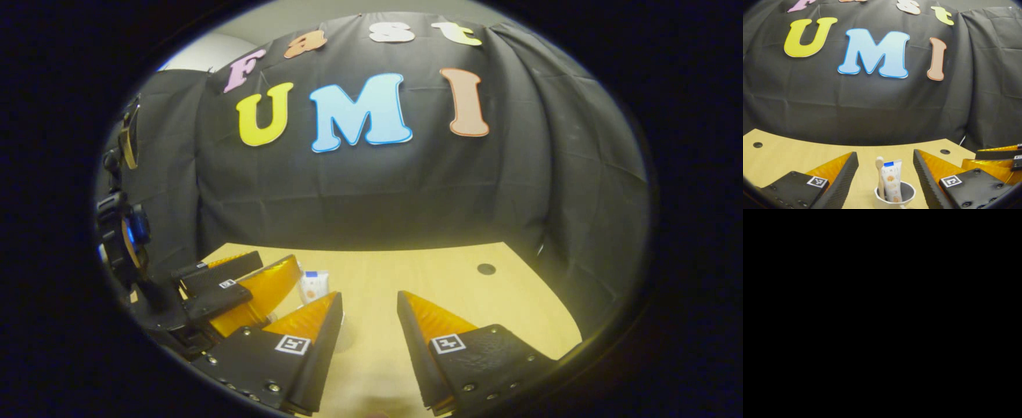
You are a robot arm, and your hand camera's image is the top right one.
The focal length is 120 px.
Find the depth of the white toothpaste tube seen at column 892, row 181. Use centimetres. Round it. Estimated at 19 centimetres.
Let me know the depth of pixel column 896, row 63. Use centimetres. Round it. 71 centimetres or so.
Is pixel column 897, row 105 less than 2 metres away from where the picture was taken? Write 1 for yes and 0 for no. 1
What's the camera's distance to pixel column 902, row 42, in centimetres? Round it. Looks like 69 centimetres.
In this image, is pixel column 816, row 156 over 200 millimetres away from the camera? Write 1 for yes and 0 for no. 1
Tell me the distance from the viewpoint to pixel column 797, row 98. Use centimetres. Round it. Depth: 59 centimetres.
